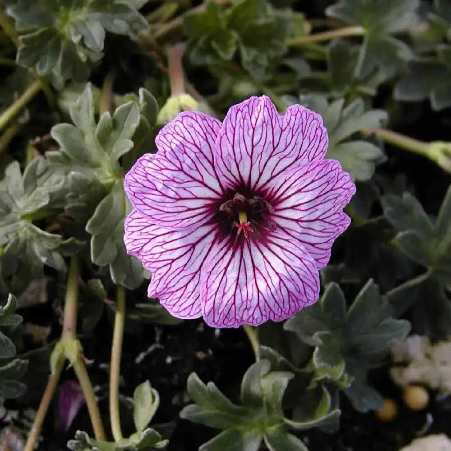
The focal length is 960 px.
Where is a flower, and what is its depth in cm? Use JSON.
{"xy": [237, 213], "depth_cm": 12.1}
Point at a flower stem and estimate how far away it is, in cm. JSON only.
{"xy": [116, 363], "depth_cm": 13.2}
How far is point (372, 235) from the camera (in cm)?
14.6
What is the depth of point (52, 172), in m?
0.134
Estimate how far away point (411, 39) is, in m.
0.170
